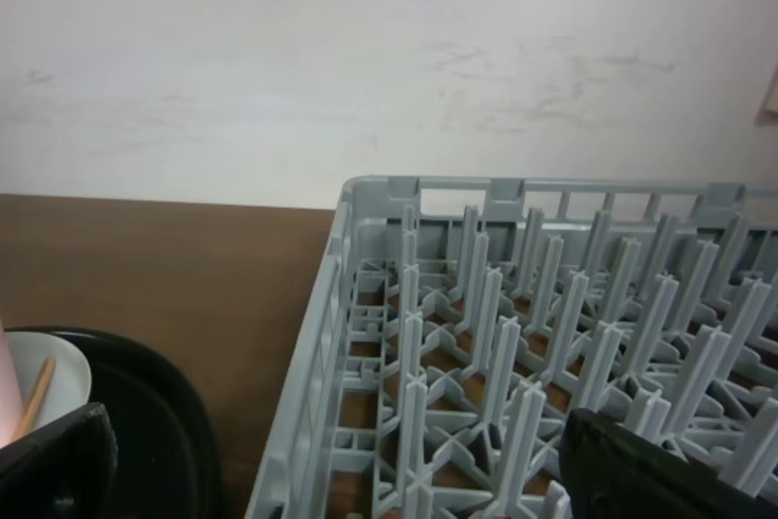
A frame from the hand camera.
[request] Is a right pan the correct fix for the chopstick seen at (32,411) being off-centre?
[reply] no
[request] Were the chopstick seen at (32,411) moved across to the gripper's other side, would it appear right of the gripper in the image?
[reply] yes
